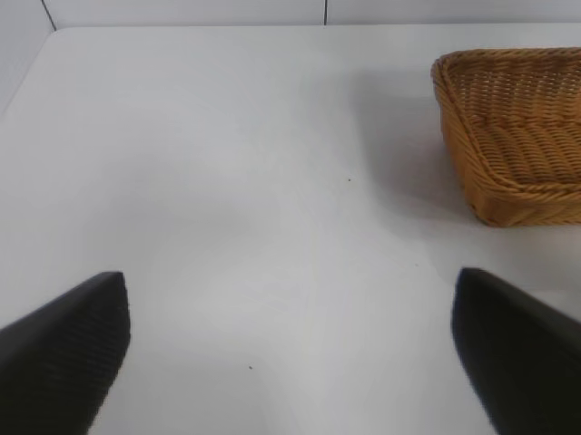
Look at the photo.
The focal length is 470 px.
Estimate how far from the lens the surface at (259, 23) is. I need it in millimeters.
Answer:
682 mm
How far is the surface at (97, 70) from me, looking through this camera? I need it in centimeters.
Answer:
59.8 cm
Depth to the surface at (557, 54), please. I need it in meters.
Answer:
0.489 m
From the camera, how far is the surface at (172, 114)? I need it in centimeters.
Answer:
54.7 cm
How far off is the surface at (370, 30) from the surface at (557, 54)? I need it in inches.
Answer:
10.4 in
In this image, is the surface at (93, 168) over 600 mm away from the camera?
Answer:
no
